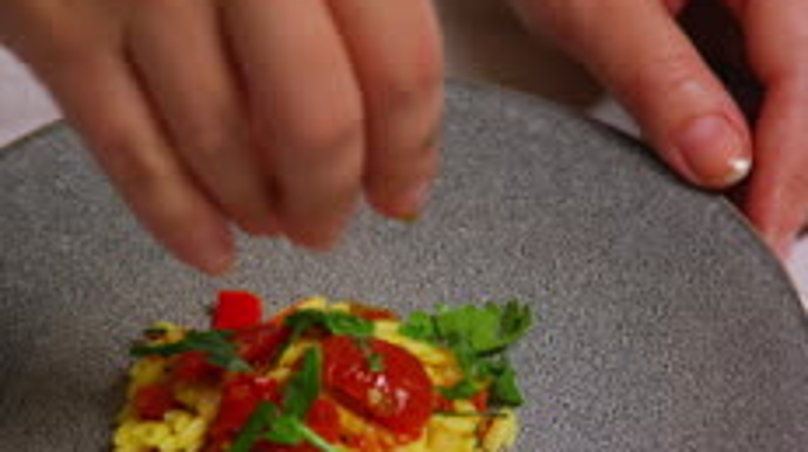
Query: Check the length of the roasted cherry tomato at column 379, row 383.
a. 1.3in
b. 0.6in
Result: a
Query: Is the breadth of the green herb garnish at column 477, row 345 smaller than 3in?
a. No
b. Yes
Result: b
Query: The yellow pasta at column 327, row 446 — depth?
a. 28.1in
b. 6.8in
c. 10.9in
d. 17.5in
Result: a
Query: If you stretched a string from the yellow pasta at column 327, row 446 straight to the green herb garnish at column 477, row 345, how long would it be?
a. 2.8in
b. 5.7in
Result: a
